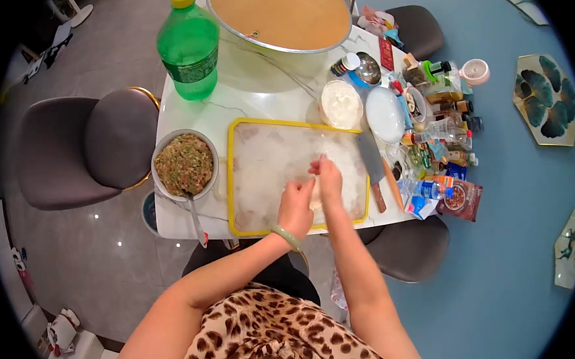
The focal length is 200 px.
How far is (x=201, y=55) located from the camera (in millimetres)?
238

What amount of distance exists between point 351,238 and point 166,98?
53.7cm

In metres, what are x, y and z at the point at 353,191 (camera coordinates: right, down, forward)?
(0.205, 0.038, 0.600)

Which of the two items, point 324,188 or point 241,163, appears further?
point 241,163

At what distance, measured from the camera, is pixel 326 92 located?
485 millimetres

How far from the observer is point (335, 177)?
1.380ft

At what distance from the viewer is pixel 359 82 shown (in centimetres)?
55.3

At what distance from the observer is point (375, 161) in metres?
0.624

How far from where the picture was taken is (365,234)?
1.039 meters

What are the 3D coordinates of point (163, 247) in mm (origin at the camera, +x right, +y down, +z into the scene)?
(-795, 430, 1047)

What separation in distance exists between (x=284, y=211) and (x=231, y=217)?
16.2 centimetres

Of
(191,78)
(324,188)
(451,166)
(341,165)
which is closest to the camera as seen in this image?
(191,78)

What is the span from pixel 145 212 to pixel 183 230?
554mm

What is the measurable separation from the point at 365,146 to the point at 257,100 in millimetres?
360

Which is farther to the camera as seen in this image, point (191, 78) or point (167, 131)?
point (167, 131)

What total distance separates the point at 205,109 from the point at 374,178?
553 millimetres

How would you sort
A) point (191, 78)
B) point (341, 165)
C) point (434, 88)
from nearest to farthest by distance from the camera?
point (191, 78) → point (341, 165) → point (434, 88)

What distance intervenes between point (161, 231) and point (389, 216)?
0.753 meters

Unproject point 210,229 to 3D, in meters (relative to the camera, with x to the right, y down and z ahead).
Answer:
(-0.199, 0.129, 0.478)

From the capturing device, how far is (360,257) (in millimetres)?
314

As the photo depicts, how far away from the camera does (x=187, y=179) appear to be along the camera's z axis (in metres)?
0.360

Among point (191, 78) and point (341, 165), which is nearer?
point (191, 78)

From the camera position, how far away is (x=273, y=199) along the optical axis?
517 mm
